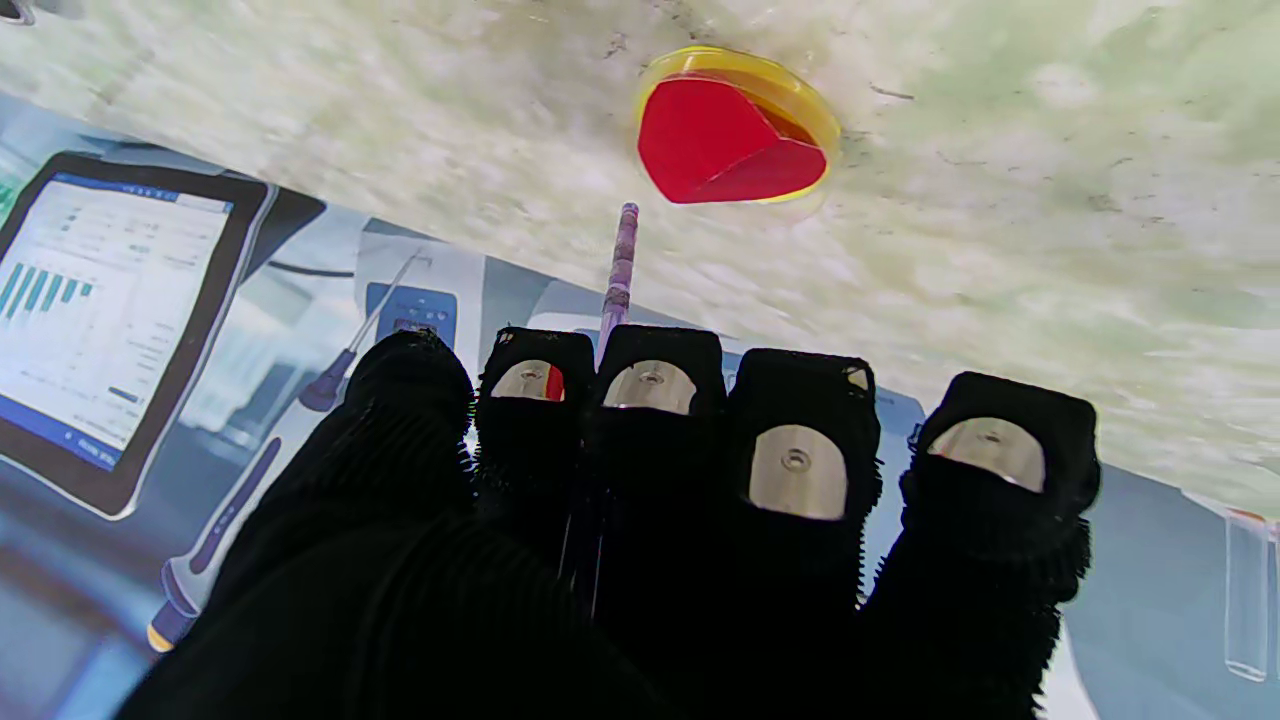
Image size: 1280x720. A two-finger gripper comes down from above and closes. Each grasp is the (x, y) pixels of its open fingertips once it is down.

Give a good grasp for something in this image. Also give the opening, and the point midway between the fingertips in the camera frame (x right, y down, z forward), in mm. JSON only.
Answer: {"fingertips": [[698, 41], [752, 203]], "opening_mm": 86, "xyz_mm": [38, -87, 214]}

